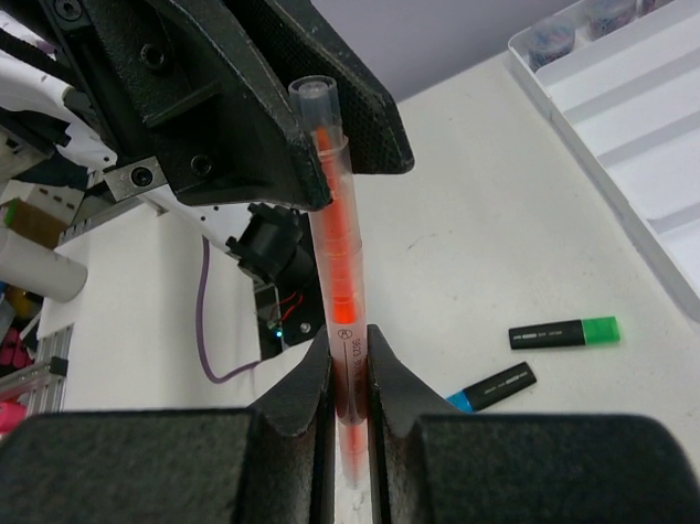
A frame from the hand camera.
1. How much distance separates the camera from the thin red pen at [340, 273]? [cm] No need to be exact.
10
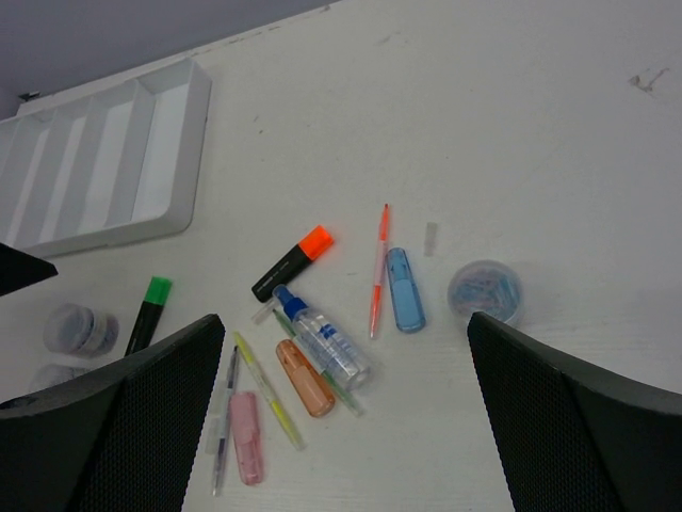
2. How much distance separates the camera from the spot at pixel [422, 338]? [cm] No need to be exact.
39
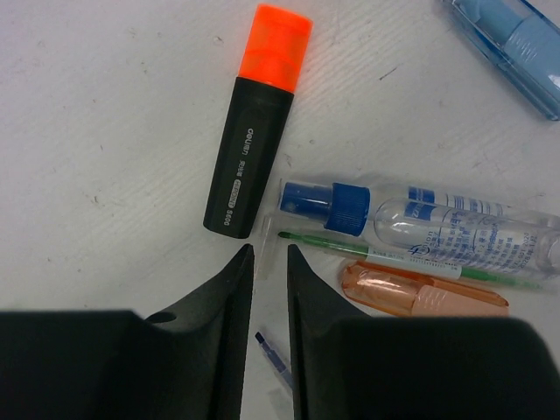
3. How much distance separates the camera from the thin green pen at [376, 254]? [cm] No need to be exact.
17
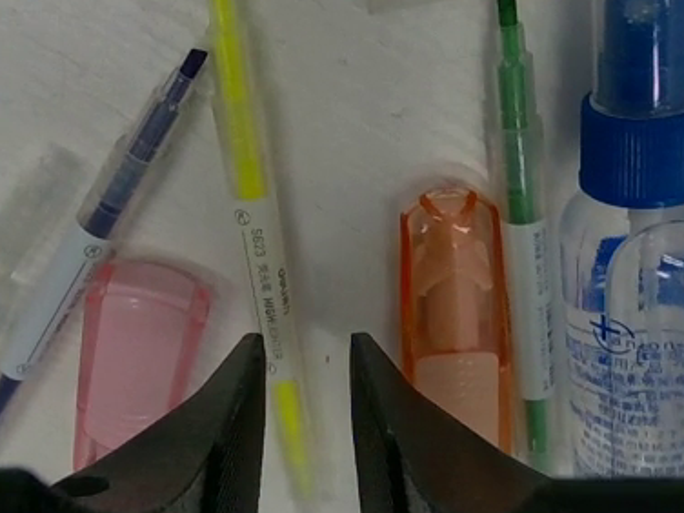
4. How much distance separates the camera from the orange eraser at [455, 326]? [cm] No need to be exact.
16
